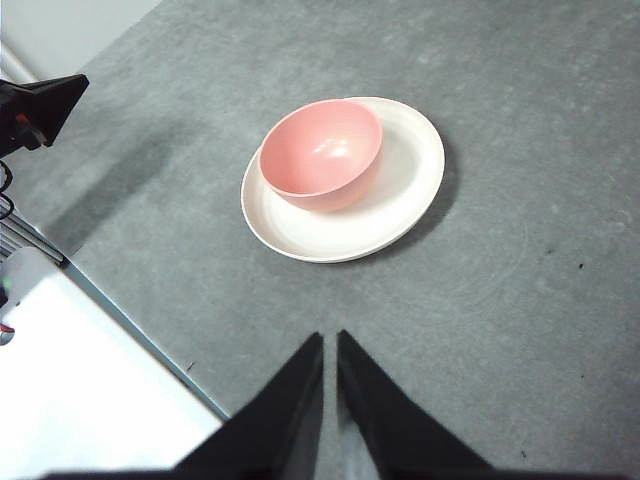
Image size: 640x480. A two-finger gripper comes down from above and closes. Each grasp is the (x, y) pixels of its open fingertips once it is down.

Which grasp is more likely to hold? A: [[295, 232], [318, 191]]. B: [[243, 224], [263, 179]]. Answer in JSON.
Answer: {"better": "A", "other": "finger_hits_object"}

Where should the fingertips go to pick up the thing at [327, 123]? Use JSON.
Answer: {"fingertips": [[302, 236], [324, 188]]}

